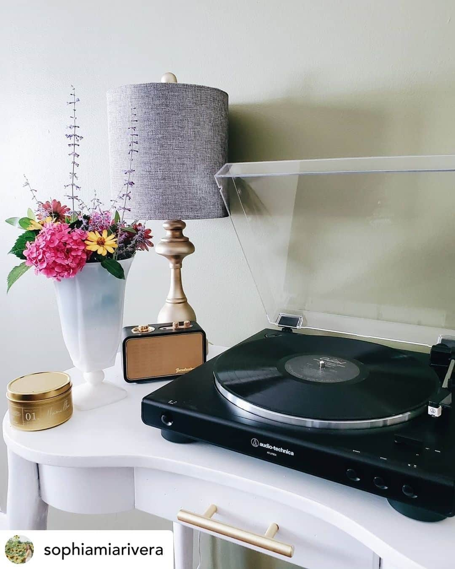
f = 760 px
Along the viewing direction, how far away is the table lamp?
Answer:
117.9 cm
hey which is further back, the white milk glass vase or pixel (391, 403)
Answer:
the white milk glass vase
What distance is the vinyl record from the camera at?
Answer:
99.9 cm
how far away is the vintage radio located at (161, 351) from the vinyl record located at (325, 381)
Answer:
28.1 cm
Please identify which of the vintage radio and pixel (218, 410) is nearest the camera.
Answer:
pixel (218, 410)
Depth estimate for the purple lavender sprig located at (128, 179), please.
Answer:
118.8 cm
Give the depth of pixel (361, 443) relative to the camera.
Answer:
87.8 cm
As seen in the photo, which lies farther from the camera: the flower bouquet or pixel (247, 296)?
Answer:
pixel (247, 296)
